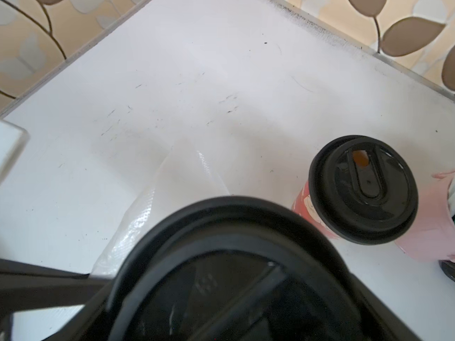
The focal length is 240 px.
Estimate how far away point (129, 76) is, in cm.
45.9
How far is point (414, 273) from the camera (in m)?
0.328
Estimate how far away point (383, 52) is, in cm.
48.1
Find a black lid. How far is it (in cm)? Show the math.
Position in the image: (361, 179)
Opposite edges: (319, 215), (406, 164)
Apparent size = √((406 - 319)² + (215 - 164)²) = 101 px
Real size ≈ 8.3 cm
Distance from the camera = focal length · real size / apparent size = 240 · 8.3 / 101 = 19.7 cm
